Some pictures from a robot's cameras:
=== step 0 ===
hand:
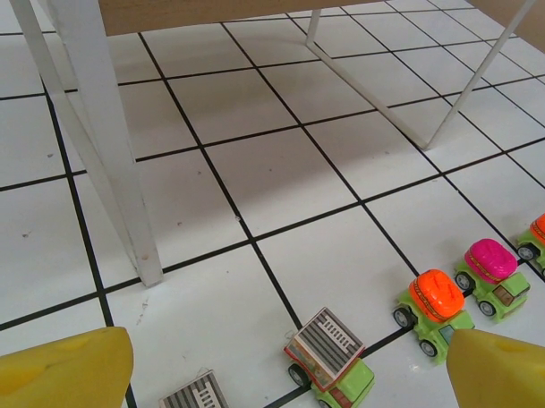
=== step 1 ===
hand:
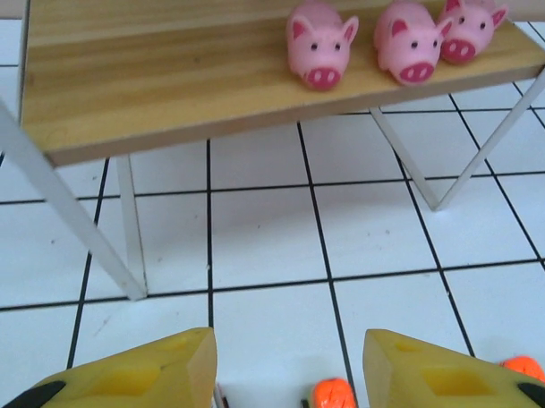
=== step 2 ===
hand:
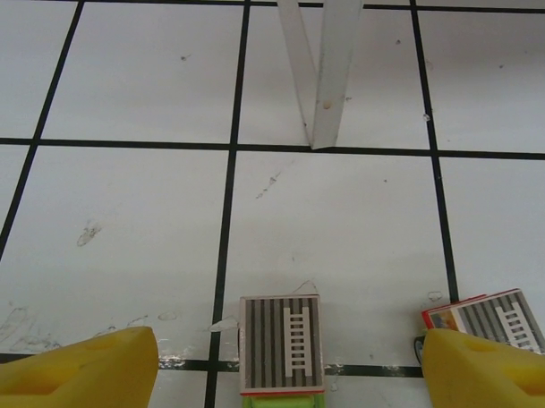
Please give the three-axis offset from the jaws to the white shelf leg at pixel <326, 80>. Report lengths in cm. Right by 1.3 cm, up by 5.9 cm and forward by 6.8 cm
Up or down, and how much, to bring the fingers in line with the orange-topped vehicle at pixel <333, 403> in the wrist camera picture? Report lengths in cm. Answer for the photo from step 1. Down by 12.8 cm
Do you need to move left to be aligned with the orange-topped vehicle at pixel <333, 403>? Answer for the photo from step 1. No
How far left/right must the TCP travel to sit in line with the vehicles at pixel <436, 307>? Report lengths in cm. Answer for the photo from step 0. Right by 8.7 cm
